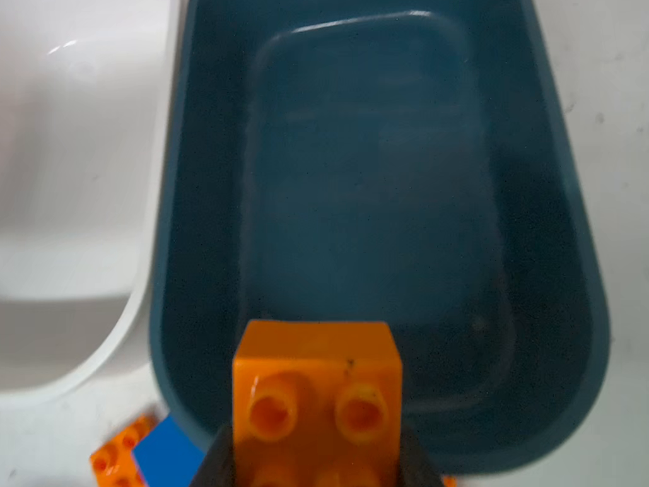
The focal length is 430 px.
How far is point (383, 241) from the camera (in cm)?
22.3
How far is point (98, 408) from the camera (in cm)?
22.3
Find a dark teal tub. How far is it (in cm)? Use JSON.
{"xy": [370, 190], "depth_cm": 23.4}
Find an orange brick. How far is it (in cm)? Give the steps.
Position in the image: (315, 374)
Edges: (235, 453), (398, 455)
Size in the image = sqrt((398 - 235)^2 + (455 - 453)^2) = 163 px
Physical size: about 3.0 cm
Depth = focal length * physical size / size in the image = 430 * 3.0 / 163 = 7.9 cm
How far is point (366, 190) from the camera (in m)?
0.234
